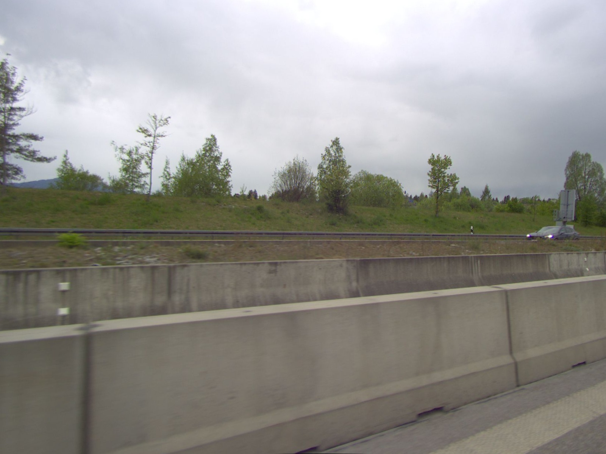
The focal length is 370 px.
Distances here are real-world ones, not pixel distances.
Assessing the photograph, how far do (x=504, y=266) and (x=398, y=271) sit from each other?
375cm

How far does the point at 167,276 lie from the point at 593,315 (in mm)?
5689

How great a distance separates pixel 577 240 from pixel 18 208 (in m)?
27.2

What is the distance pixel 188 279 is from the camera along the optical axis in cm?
583

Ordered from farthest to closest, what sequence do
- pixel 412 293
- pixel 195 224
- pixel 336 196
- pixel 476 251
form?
pixel 336 196 > pixel 195 224 > pixel 476 251 > pixel 412 293

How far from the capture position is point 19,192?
2318 cm

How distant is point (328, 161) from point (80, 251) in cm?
3985

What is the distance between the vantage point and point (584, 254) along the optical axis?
11.7 meters

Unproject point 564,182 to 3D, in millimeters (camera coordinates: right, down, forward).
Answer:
(52614, -8558, 72062)

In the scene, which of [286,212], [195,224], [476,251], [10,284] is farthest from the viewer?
[286,212]

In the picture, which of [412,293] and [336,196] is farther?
[336,196]

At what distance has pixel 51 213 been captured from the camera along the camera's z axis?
21.7 meters

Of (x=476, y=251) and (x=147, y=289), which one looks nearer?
(x=147, y=289)

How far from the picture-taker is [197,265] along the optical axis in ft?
19.4

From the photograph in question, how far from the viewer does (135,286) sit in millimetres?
5480

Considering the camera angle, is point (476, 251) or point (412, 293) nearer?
point (412, 293)

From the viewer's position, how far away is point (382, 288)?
296 inches

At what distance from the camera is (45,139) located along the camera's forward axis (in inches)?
1108

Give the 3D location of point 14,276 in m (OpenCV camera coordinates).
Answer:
(-3.58, 0.60, 4.84)

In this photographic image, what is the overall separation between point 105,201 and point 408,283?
2239 cm

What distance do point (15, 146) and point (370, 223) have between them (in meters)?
26.6

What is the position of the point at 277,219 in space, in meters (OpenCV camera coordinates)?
(-1.94, -0.58, 28.72)

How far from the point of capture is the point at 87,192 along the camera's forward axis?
25589 mm
